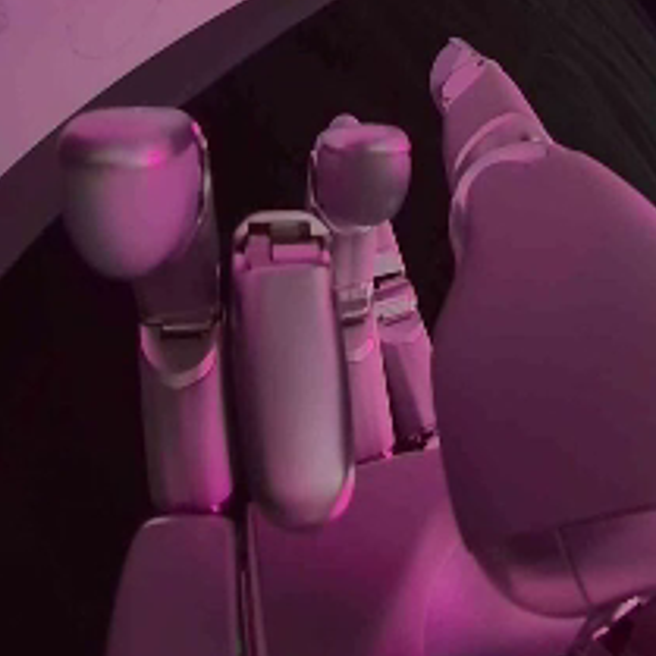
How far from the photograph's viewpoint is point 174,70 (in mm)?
298

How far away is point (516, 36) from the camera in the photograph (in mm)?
1139

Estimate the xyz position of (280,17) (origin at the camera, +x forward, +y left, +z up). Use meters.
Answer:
(0.375, 0.059, 0.239)

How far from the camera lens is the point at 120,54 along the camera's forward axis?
230 millimetres

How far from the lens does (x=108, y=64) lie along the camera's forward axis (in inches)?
8.91

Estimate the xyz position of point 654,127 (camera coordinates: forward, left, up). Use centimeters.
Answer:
(143.6, -148.5, 69.9)

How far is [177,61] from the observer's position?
0.291m

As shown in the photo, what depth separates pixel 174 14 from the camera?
0.794 ft

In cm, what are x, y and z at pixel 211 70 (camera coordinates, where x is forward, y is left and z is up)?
(34.4, 11.1, 17.2)

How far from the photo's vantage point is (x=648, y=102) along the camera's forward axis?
58.13 inches

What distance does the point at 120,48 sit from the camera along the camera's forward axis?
0.225 metres

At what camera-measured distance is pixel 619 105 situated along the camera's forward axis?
52.64 inches
